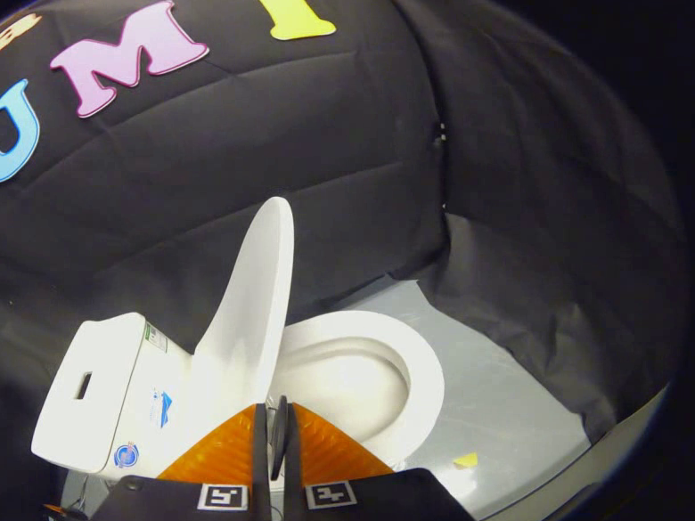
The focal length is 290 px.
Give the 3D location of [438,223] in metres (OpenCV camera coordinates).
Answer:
(0.358, -0.165, 1.059)

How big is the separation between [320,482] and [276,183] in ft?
2.549

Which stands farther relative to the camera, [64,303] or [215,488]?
[64,303]

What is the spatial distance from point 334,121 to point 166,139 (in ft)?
1.465

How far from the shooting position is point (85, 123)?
40.8 centimetres

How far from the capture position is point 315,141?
28.25 inches

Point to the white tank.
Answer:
(94, 394)

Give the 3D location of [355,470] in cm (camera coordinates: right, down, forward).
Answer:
(1.0, 8.7, 7.8)

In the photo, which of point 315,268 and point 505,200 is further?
point 315,268

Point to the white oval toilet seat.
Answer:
(420, 376)

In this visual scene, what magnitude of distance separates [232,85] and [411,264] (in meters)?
0.929

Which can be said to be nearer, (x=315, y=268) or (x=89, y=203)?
(x=89, y=203)

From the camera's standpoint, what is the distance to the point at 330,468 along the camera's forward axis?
0.261 feet

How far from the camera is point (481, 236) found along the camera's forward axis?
90.7cm

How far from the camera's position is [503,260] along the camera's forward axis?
2.789 feet

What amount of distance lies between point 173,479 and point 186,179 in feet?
2.517

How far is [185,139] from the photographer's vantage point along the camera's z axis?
577 millimetres

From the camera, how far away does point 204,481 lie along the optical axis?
6.0 cm

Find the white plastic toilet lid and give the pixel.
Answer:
(250, 314)

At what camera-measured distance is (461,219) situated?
3.143 feet
